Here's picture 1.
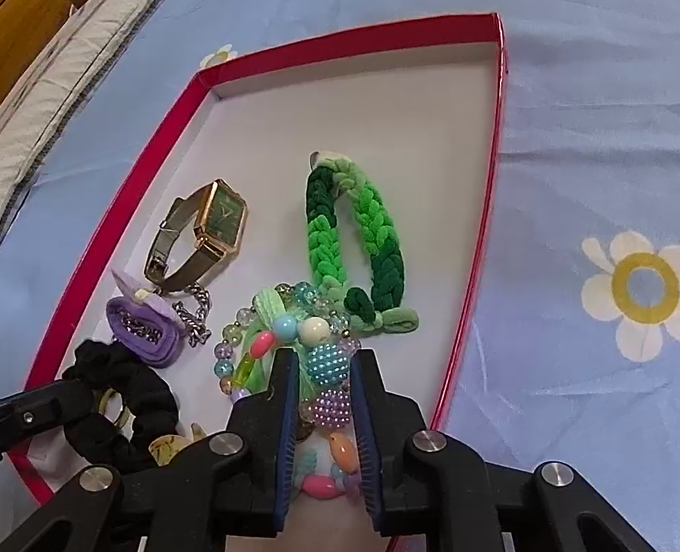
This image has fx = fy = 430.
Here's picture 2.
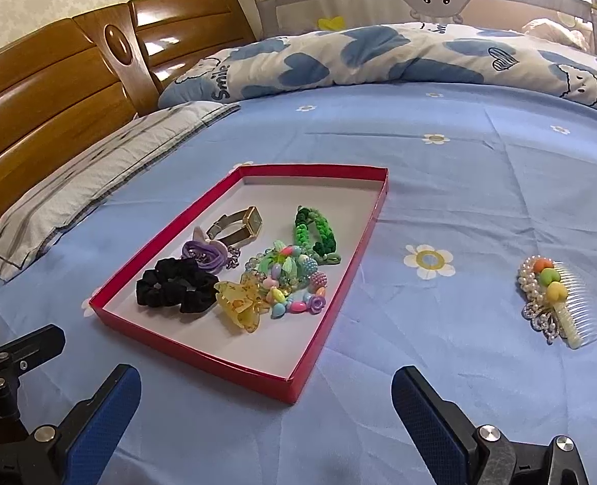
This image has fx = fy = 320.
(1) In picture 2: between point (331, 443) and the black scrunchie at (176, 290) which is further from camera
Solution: the black scrunchie at (176, 290)
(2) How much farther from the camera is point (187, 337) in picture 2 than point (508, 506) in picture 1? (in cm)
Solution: 16.2 centimeters
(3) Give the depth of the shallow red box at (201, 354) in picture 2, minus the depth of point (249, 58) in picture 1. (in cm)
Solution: -7.2 centimeters
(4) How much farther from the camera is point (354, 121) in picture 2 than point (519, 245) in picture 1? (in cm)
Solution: 43.8 centimeters
